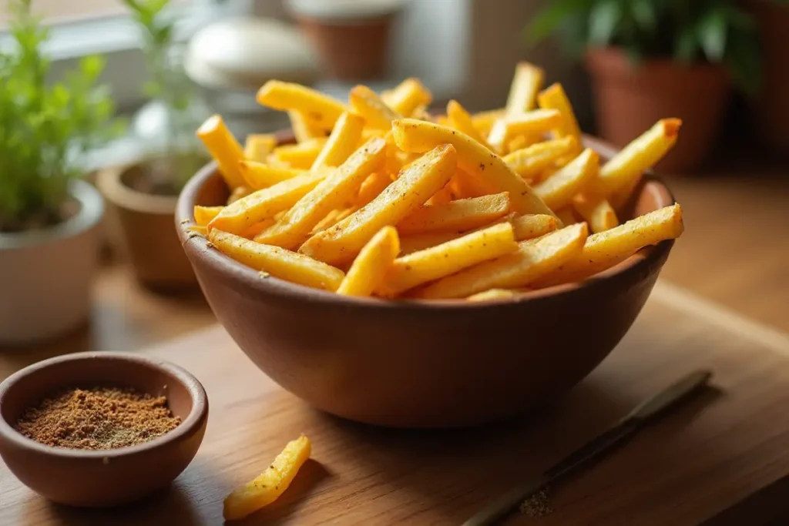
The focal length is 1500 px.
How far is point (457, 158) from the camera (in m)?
0.655
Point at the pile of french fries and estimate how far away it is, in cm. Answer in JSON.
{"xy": [429, 192], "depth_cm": 64.2}
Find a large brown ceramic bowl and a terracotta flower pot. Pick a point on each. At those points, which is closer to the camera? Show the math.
Large brown ceramic bowl: at (421, 336), depth ≈ 62.5 cm
Terracotta flower pot: at (657, 102), depth ≈ 111.6 cm
Comparison: 62.5 < 111.6
Answer: large brown ceramic bowl
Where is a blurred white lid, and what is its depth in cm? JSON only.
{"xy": [250, 55], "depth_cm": 96.0}
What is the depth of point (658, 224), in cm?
64.7
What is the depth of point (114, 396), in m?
0.670
